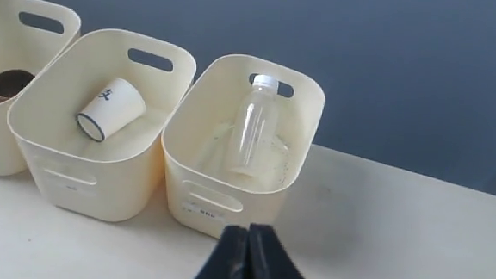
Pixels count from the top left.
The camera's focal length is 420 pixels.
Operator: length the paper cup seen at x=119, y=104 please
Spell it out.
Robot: one hundred one millimetres
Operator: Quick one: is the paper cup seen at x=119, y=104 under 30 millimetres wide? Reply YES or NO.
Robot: NO
